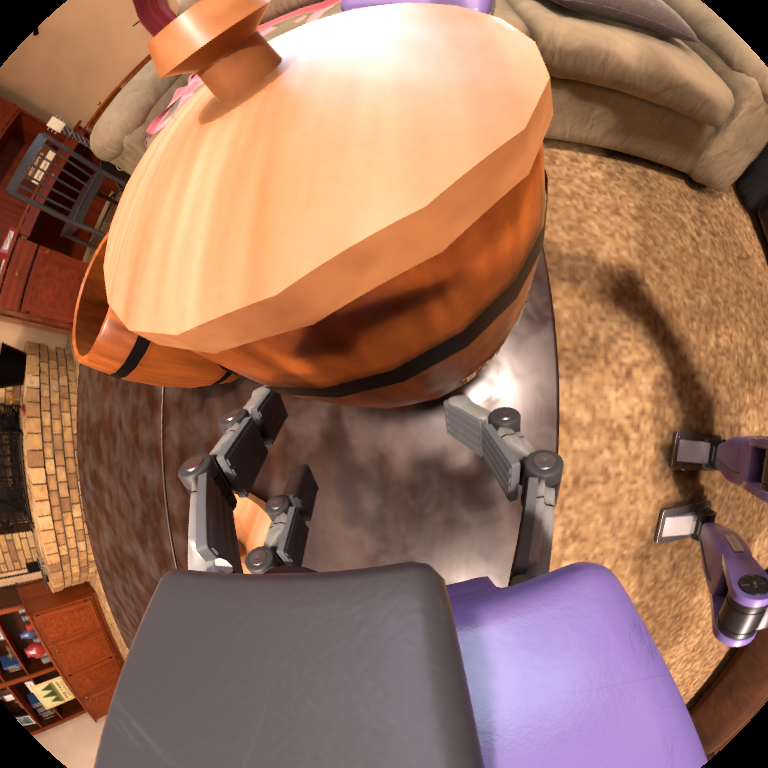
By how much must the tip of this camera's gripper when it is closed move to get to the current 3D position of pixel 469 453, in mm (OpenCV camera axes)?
(71, 26, 74)

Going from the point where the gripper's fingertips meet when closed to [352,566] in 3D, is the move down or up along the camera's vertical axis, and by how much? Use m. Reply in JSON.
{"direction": "down", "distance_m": 0.141}

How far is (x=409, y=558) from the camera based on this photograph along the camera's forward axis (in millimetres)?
230

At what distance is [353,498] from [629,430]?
69.7cm

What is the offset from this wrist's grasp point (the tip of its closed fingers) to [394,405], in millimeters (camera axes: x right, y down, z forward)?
(9, -18, -13)

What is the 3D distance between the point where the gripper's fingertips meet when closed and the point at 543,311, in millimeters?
175

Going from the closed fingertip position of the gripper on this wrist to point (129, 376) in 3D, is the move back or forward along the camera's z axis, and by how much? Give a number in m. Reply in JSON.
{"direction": "forward", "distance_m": 0.025}

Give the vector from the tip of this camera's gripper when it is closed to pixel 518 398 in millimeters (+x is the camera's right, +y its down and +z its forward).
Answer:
(109, -17, 68)

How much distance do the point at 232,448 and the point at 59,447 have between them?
2.296 meters

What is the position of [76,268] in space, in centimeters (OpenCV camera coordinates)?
(-221.4, -83.2, 122.0)

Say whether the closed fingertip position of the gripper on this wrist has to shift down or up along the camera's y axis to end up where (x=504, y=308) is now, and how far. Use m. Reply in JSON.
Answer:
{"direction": "up", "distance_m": 0.050}

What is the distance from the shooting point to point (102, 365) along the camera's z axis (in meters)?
0.151

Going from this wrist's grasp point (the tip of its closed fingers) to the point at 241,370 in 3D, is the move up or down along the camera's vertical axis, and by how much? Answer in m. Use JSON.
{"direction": "up", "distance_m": 0.032}

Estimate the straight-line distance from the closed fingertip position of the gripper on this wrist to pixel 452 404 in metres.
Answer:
0.042

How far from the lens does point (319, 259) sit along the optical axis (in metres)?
0.035

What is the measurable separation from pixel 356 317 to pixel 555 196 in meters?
0.937

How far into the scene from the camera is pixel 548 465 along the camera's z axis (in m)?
0.090

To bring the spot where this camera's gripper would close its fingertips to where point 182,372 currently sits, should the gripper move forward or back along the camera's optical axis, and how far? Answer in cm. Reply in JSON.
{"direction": "forward", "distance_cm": 5.9}

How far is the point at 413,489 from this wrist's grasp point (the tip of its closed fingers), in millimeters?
106

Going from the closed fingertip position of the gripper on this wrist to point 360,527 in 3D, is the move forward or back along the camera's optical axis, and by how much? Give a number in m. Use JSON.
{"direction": "forward", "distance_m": 0.093}
